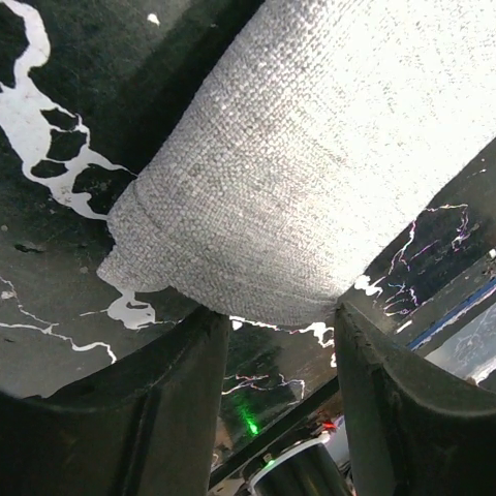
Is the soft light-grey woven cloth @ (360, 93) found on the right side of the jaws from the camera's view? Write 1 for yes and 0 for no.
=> 1
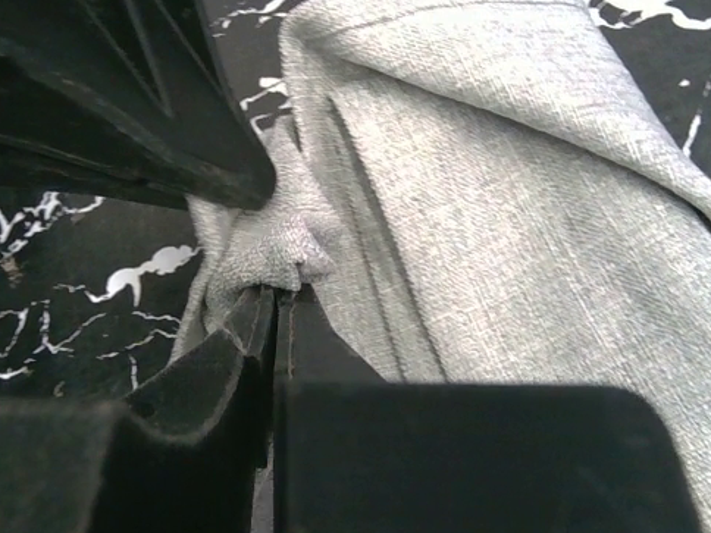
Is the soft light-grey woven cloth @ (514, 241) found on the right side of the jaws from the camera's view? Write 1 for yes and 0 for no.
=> 1
